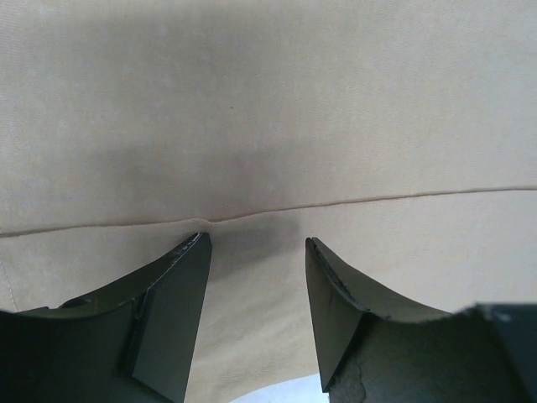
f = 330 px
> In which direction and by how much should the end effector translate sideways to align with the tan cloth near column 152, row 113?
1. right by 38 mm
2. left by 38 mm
2.
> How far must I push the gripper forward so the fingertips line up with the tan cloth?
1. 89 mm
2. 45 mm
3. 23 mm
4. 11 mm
3.
